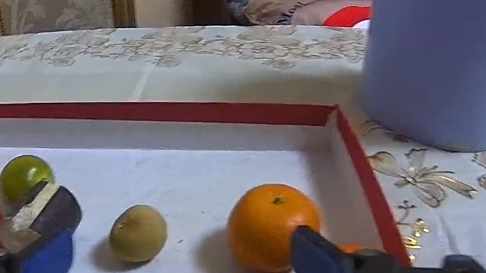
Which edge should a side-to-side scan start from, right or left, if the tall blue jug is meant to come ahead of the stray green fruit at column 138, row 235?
Right
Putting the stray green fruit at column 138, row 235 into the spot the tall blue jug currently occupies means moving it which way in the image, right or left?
Right
